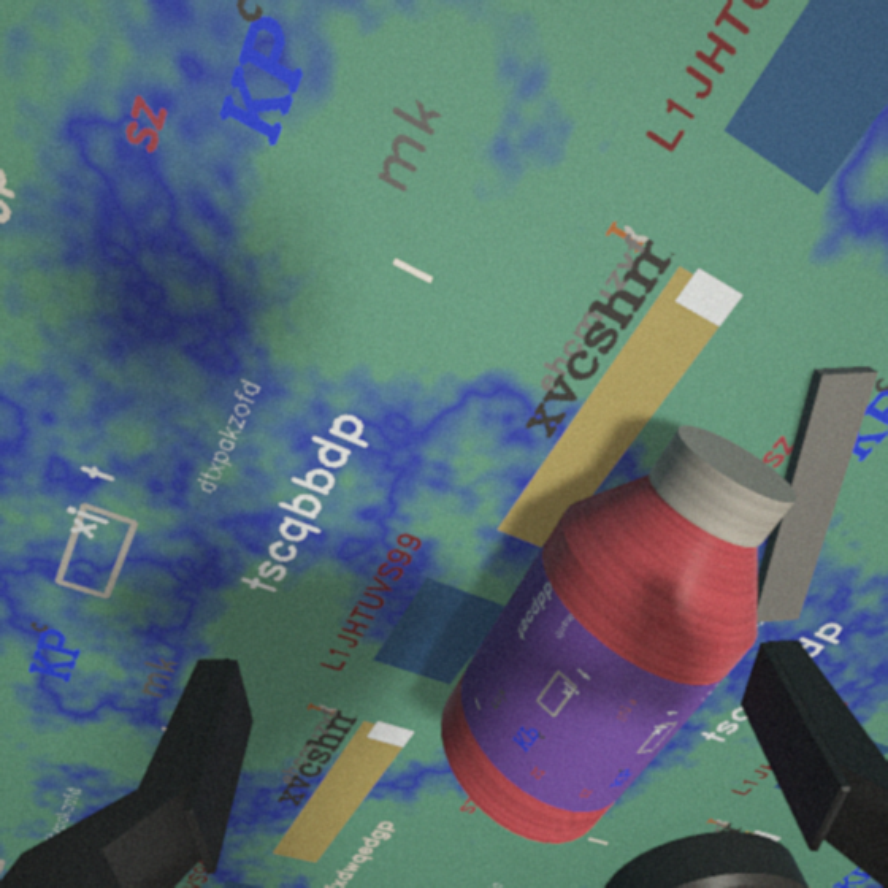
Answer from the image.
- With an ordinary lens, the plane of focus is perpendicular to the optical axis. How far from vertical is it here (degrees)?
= 60
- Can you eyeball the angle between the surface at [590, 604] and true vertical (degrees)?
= 37
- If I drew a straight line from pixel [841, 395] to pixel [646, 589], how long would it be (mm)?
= 80
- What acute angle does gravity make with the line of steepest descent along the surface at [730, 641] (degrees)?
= 53
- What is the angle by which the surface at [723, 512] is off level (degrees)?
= 23
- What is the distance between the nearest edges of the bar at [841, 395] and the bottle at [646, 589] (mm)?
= 25
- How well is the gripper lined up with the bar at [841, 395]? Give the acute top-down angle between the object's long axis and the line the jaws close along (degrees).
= 90
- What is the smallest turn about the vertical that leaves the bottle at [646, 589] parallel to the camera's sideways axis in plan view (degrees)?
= 66
